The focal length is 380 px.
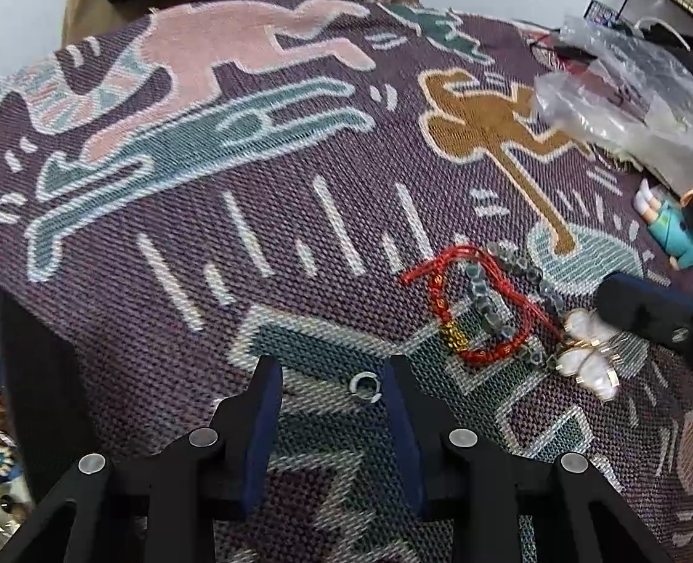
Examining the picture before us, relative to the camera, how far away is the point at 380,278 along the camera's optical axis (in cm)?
17.8

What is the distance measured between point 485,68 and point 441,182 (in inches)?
7.66

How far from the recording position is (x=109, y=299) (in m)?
0.148

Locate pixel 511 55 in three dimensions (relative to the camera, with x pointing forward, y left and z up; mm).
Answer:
(345, -190, 253)

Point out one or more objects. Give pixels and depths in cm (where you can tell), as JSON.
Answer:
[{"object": "grey bead bracelet", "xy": [488, 302]}, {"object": "crumpled plastic bag", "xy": [648, 117]}, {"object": "blue doll", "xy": [691, 222]}, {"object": "small silver ring", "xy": [366, 388]}, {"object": "black box", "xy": [20, 363], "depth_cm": 8.1}, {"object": "patterned cloth", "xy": [229, 222], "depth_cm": 17.9}]

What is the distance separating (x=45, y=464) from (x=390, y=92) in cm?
29.2

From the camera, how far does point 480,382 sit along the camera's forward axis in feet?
0.526

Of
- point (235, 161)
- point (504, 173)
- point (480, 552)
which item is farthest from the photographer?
point (504, 173)

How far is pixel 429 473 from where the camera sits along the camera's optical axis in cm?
6.8

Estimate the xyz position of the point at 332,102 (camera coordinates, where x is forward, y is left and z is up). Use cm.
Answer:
(23.8, 0.9, 12.1)

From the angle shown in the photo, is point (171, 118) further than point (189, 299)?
Yes

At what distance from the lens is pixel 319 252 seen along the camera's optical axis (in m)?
0.179

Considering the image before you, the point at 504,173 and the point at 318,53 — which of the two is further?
the point at 318,53

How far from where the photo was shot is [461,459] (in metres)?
0.069

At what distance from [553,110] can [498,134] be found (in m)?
0.056

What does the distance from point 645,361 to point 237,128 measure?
294 mm

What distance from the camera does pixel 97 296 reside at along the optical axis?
0.147m

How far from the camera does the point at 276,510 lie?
0.122m
